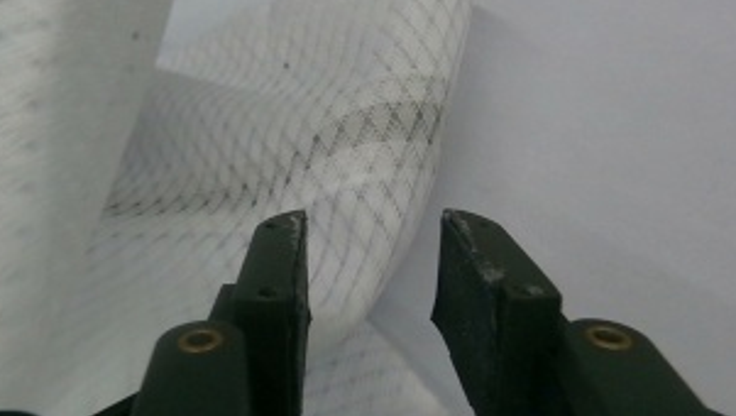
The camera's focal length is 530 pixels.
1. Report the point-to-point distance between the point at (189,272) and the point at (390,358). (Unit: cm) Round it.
7 centimeters
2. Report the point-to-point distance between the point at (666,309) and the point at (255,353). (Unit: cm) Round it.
12 centimeters
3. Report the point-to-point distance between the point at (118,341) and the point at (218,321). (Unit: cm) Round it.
9 centimeters
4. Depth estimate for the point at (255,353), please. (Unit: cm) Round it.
7 centimeters
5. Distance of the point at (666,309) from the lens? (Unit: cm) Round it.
14 centimeters
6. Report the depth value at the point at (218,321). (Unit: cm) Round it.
7 centimeters
